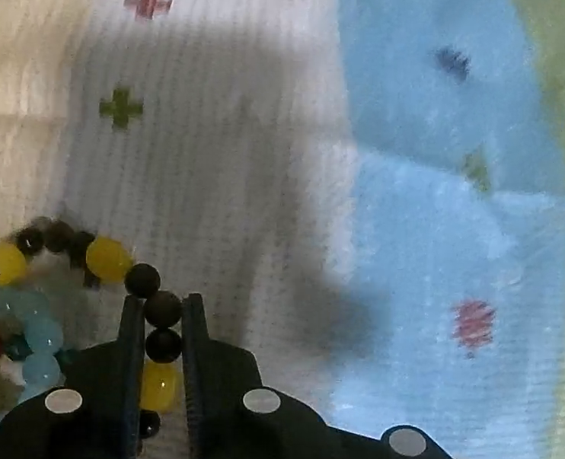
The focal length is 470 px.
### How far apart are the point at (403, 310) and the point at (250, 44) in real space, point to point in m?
0.116 m

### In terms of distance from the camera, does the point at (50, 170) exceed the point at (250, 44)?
no

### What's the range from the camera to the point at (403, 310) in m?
0.159 m

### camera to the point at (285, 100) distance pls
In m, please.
0.171 m

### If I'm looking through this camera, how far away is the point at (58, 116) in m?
0.151 m

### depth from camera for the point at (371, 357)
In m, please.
0.151 m

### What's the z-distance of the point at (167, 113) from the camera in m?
0.160 m

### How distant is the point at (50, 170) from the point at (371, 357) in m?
0.126 m

